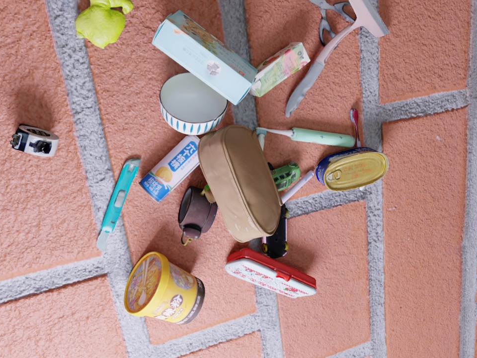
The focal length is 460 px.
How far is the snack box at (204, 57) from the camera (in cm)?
76.2
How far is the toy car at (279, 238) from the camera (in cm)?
94.0
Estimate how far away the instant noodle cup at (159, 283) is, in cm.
85.8
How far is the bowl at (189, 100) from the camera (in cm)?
79.5
